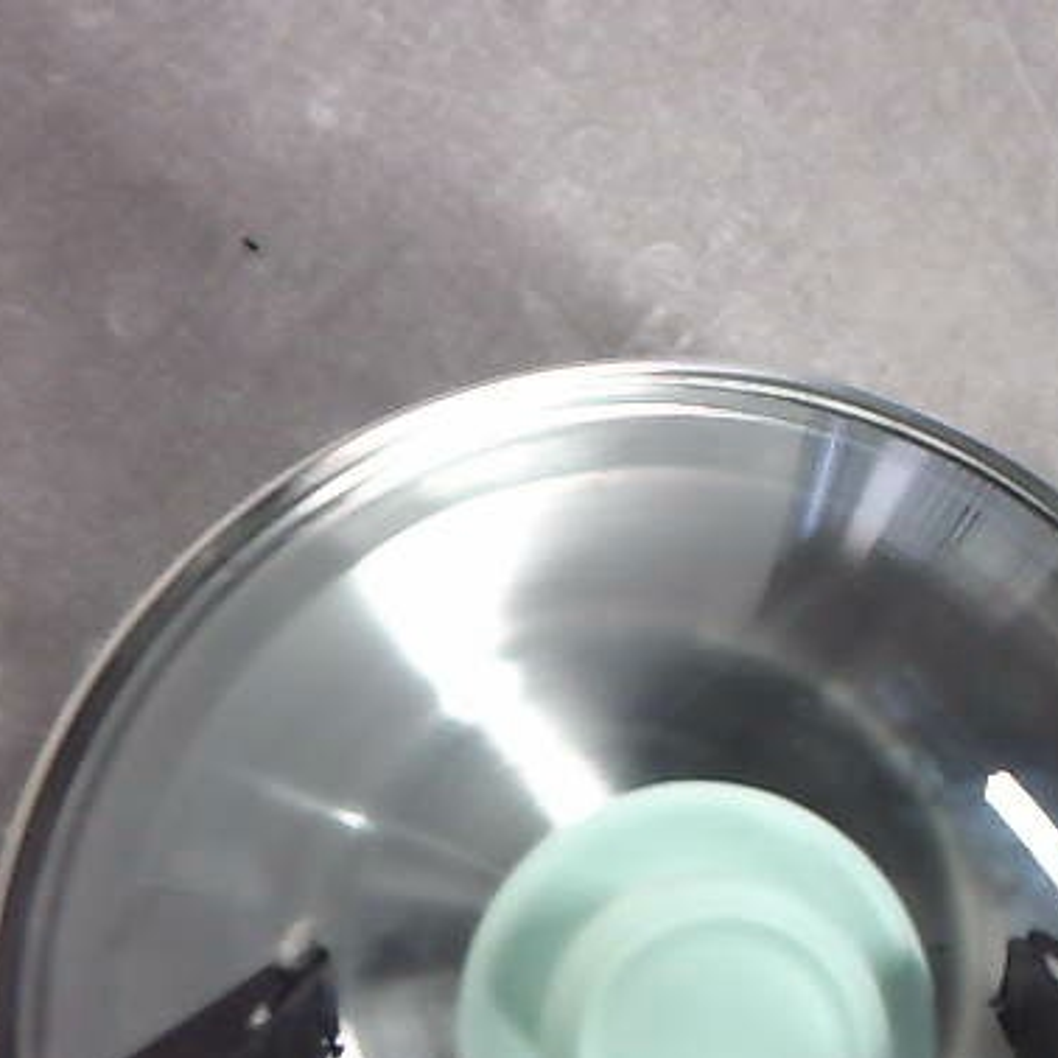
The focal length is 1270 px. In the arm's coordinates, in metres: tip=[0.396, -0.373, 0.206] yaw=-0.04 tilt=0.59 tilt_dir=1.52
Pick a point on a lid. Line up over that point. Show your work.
Lid: pixel (754, 894)
Going straight down, the gripper lands at: (683, 978)
Gap right in the image: about 0.007 m
Gap up in the image: about 0.007 m
Image right, in the arm's axes = (cos(yaw), sin(yaw)) = (cos(-0.04), sin(-0.04)) = (0.999, -0.040)
Image up, in the arm's axes = (-sin(yaw), cos(yaw)) = (0.040, 0.999)
Move = gap right * image right + gap up * image up = 0.007 * (0.999, -0.040) + 0.007 * (0.040, 0.999) = (0.007, 0.007) m
New position = tip + move = (0.396, -0.373) + (0.007, 0.007) = (0.403, -0.366) m
Distance to move = sqrt(0.007^2 + 0.007^2) = 0.010 m
Lined up before moving (within 0.02 m)? 0.010 < 0.02, so yes
